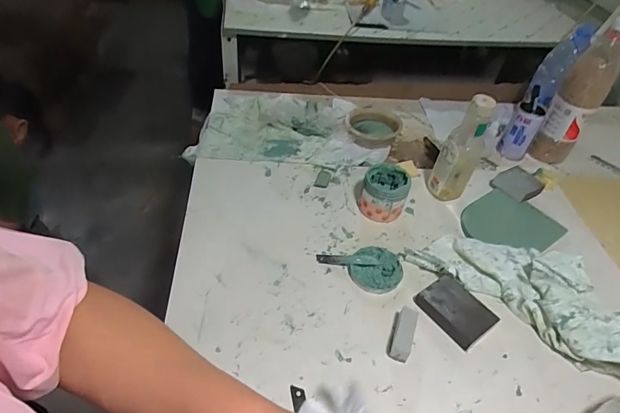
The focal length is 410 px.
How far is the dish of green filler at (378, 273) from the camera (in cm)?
64.3
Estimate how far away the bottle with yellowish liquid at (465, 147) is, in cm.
72.2
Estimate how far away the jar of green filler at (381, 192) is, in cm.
72.4
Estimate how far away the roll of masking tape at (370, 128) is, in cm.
93.6
